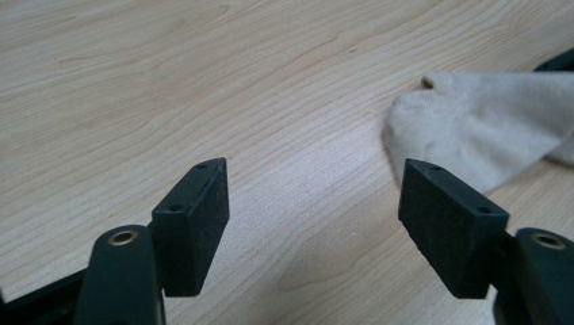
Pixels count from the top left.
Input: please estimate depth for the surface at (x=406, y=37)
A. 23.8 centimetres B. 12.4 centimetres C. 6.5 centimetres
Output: A
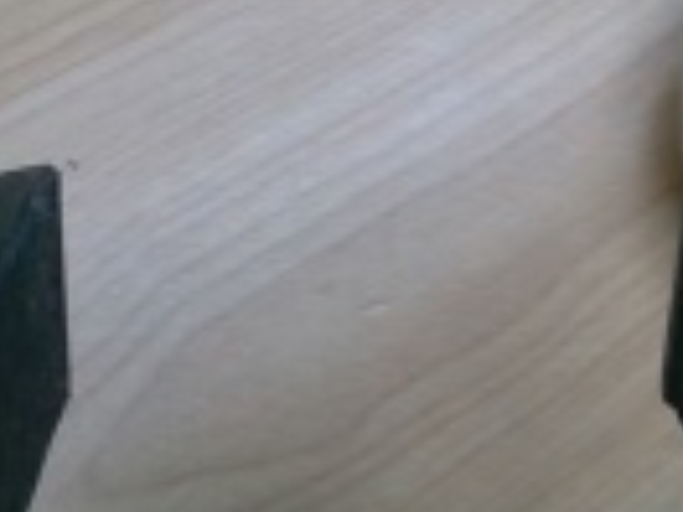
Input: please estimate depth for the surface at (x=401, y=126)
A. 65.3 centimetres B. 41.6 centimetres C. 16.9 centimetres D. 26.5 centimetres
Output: C
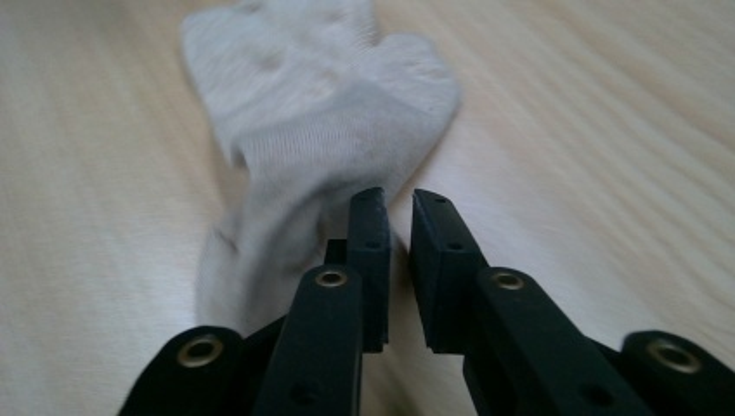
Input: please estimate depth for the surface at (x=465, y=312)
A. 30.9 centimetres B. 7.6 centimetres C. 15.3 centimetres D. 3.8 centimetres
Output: B
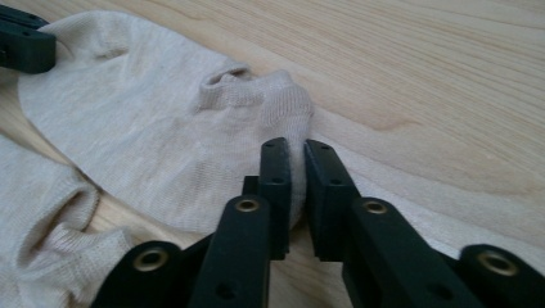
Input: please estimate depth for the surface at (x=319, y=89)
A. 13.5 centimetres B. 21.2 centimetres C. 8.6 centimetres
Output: A
